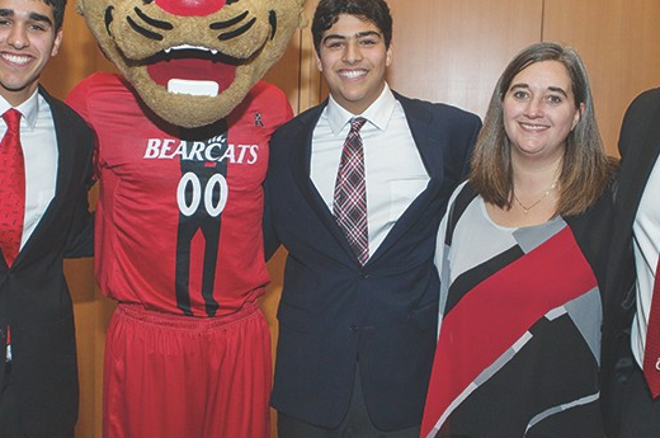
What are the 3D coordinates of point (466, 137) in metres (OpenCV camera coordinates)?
(0.38, -0.22, 2.29)

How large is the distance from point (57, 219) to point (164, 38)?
513mm

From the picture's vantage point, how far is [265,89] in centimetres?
242

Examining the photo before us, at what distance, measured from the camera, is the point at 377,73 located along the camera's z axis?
2.19 metres

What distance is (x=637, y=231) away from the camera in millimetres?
1793

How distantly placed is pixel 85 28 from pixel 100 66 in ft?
0.62

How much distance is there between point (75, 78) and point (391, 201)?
88.1 inches

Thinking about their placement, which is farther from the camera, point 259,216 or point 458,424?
point 259,216

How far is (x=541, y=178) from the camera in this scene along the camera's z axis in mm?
1970

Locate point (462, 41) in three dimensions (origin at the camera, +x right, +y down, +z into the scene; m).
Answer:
(0.58, -0.78, 3.64)

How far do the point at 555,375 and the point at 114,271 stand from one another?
1146 mm

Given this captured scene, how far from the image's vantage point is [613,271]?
178cm

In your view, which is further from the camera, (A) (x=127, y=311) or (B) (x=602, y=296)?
(A) (x=127, y=311)

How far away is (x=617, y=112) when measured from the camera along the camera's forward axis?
11.9 feet

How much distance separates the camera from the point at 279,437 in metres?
2.25

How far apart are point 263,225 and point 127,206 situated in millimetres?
380

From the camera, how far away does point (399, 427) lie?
6.94 ft

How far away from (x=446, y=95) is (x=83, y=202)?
1.95 meters

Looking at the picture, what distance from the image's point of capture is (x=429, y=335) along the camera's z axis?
2163 mm

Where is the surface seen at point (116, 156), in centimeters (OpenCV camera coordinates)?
(-57, -17, 216)
